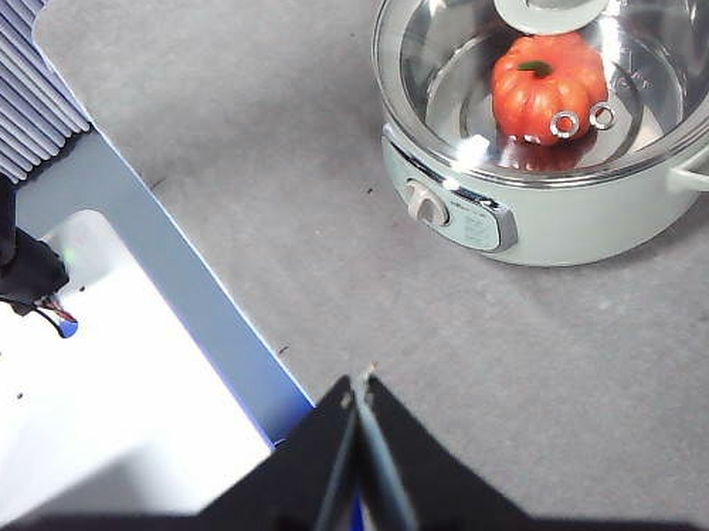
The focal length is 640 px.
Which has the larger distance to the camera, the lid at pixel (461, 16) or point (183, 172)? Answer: Point (183, 172).
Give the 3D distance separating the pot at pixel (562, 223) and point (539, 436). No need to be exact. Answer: Approx. 15 centimetres.
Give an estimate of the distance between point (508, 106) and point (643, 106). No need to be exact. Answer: Approx. 12 centimetres.
